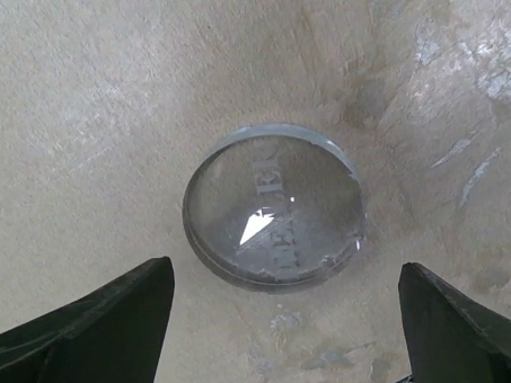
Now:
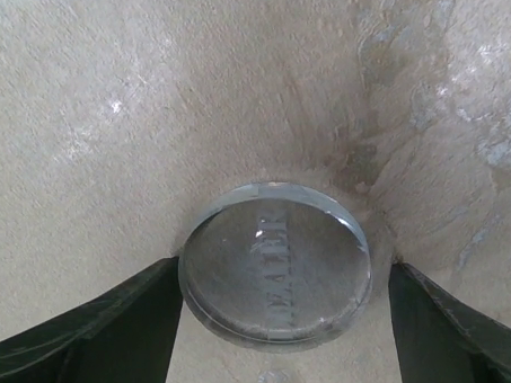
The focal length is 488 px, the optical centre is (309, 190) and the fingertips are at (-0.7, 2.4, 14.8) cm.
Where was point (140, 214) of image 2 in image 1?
[158, 154]
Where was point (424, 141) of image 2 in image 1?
[429, 74]
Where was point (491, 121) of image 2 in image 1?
[490, 54]
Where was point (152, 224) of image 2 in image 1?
[169, 164]
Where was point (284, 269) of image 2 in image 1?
[283, 208]
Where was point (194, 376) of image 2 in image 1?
[208, 323]
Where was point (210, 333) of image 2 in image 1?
[221, 280]
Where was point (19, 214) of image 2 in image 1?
[40, 157]
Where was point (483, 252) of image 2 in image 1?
[484, 186]
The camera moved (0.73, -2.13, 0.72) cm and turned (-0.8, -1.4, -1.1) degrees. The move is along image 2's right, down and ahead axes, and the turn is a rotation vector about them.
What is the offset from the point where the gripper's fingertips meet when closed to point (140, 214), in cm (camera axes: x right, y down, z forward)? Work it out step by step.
In image 1: (158, 154)
Lens distortion: small
Without the rotation = (158, 154) rotated by (0.8, 1.4, 1.1) degrees = (172, 145)
Disparity in y = 145 - 214 = -69 px
Pixels from centre = 145 - 190 = -45 px
Depth = (focal length * move down - pixels from centre * move ahead) / disparity = (488 * (-2.13) - (-45) * 0.72) / (-69) = (-1039.44 - (-32.4)) / (-69) = -1007.04 / (-69) = 14.6 cm
Right of the camera = (x - centre x) * depth / focal length = (140 - 309) * 14.6 / 488 = -5.1 cm
Down from the camera = (y - centre y) * depth / focal length = (214 - 190) * 14.6 / 488 = 0.7 cm
Offset = (right, down, depth) - fingertips = (-5.1, 0.7, 14.6) - (-0.7, 2.4, 14.8) = (-4.4, -1.7, -0.2) cm
Would the fingertips close on that exact spot? maybe
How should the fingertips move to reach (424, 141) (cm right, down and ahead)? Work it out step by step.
In image 1: (429, 74)
Lens distortion: small
Without the rotation = (429, 74) rotated by (0.8, 1.4, 1.1) degrees = (444, 68)
Disparity in y = 68 - 141 = -73 px
Pixels from centre = 68 - 190 = -122 px
Depth = (focal length * move down - pixels from centre * move ahead) / disparity = (488 * (-2.13) - (-122) * 0.72) / (-73) = (-1039.44 - (-87.84)) / (-73) = -951.6 / (-73) = 13.0 cm
Right of the camera = (x - centre x) * depth / focal length = (424 - 309) * 13.0 / 488 = 3.1 cm
Down from the camera = (y - centre y) * depth / focal length = (141 - 190) * 13.0 / 488 = -1.3 cm
Offset = (right, down, depth) - fingertips = (3.1, -1.3, 13.0) - (-0.7, 2.4, 14.8) = (3.8, -3.7, -1.8) cm
Would the fingertips close on that exact spot? no
